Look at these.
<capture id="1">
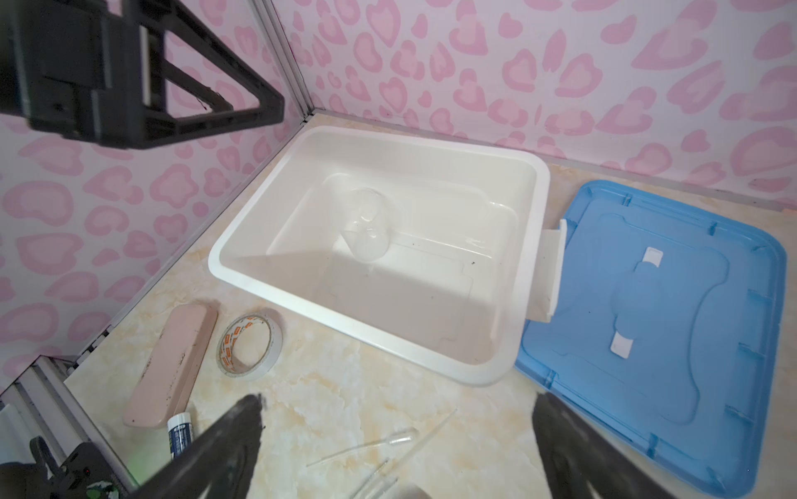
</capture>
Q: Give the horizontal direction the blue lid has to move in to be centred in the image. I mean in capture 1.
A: left
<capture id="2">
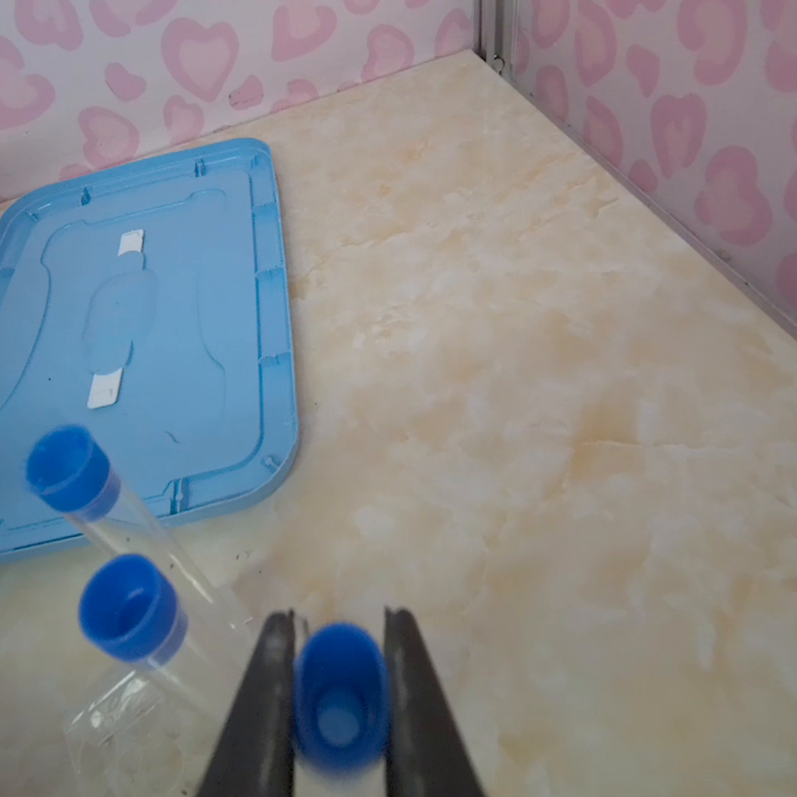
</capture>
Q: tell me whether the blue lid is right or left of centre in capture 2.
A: left
